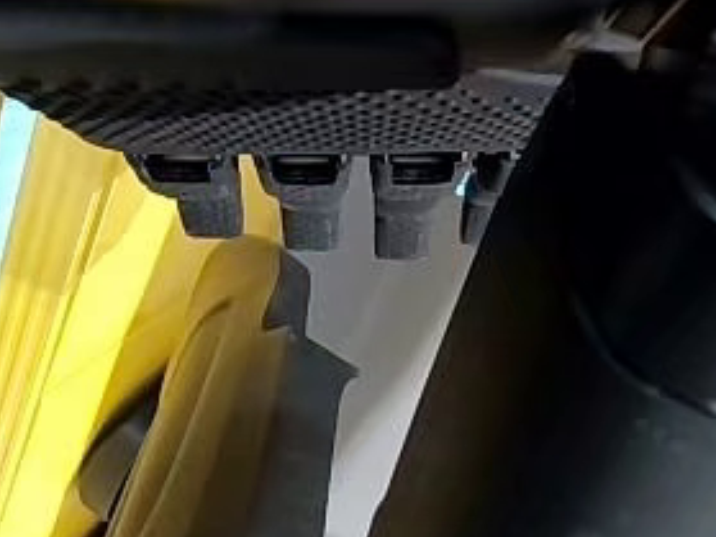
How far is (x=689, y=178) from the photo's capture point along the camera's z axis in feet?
0.16

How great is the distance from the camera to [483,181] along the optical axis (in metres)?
0.14

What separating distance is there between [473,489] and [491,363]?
0.034 ft

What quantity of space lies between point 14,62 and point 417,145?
0.05m

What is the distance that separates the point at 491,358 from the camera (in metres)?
0.06

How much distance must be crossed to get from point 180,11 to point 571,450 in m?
0.04

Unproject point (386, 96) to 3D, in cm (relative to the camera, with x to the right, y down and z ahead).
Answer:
(0.3, -1.8, 8.4)

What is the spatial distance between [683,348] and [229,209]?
0.12 metres

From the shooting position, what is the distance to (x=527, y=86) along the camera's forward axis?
81mm

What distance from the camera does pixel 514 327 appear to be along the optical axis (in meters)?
0.06

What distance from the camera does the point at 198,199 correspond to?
153 mm

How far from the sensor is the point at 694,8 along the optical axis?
5.3 cm

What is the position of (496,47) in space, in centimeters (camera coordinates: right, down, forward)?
(1.1, -1.7, 6.1)

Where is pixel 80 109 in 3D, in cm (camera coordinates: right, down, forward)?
(-3.2, -1.8, 9.1)

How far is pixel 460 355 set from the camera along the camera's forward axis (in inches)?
2.57

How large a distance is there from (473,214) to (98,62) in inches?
3.88

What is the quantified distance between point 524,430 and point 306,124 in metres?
0.05

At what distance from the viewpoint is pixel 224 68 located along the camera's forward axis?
0.07 metres
